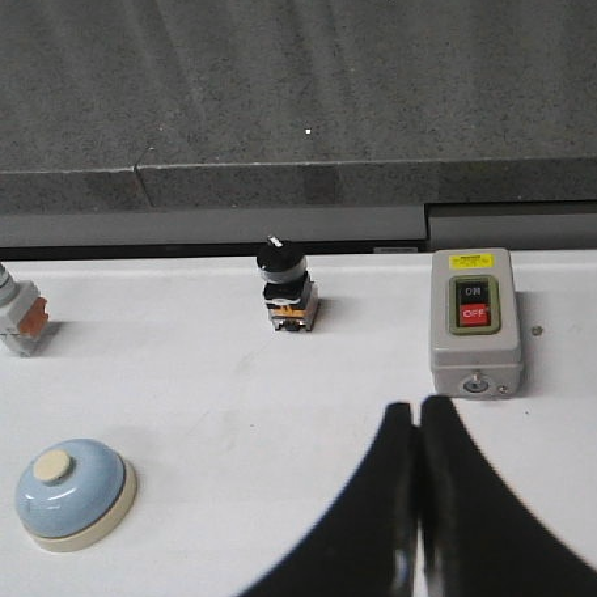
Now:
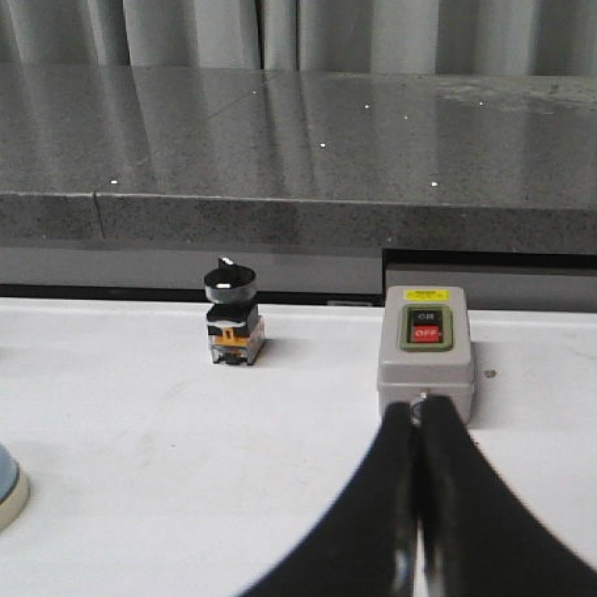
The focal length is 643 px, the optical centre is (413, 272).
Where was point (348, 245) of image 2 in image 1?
[390, 201]
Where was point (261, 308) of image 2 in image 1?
[311, 265]
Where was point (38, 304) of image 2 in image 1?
[102, 267]
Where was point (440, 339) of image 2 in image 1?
[488, 321]
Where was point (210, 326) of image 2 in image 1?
[267, 303]
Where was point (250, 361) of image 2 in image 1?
[309, 327]
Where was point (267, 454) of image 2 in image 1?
[336, 432]
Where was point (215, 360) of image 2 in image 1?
[276, 328]
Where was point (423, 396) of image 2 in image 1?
[474, 376]
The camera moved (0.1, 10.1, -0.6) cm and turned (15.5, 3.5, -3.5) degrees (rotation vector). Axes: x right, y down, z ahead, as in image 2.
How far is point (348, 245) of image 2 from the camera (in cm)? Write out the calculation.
In image 1: (390, 201)
Lens distortion: small
Without the rotation = (390, 201) rotated by (-15.5, -3.5, 3.5) degrees = (349, 374)
Parallax in y = 374 - 245 = 129 px
Pixels from centre = 374 - 272 = 102 px
Depth = (focal length * move down - pixels from centre * move ahead) / parallax = (643 * 10.1 - 102 * (-0.6)) / 129 = (6494.3 - (-61.2)) / 129 = 6555.5 / 129 = 50.8 cm
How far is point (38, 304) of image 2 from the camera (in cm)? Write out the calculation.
In image 1: (102, 267)
Lens distortion: small
Without the rotation = (102, 267) rotated by (-15.5, -3.5, 3.5) degrees = (36, 426)
Parallax in y = 426 - 304 = 122 px
Pixels from centre = 426 - 272 = 154 px
Depth = (focal length * move down - pixels from centre * move ahead) / parallax = (643 * 10.1 - 154 * (-0.6)) / 122 = (6494.3 - (-92.4)) / 122 = 6586.7 / 122 = 54.0 cm
